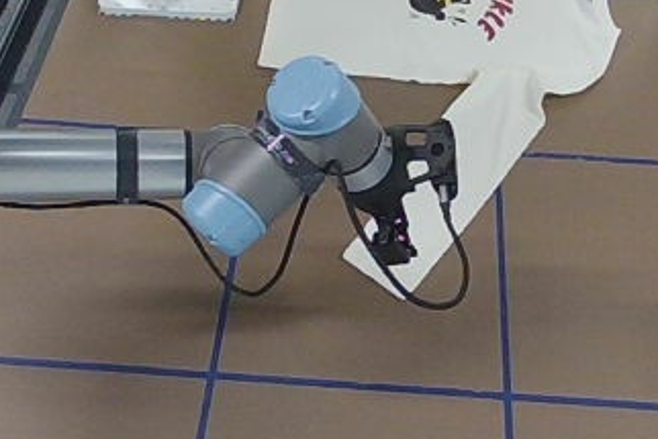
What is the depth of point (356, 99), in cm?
67.7
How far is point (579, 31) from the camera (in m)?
1.39
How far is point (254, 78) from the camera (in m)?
1.33
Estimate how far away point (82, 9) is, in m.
1.43
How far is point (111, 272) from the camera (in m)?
1.11
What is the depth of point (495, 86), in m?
1.31
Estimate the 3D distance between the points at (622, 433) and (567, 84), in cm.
58.8
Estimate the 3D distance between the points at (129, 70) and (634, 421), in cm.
98.4
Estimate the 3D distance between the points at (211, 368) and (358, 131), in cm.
49.9
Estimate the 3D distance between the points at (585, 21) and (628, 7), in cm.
10.4
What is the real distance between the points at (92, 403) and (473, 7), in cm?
94.0
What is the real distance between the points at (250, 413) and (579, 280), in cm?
50.5
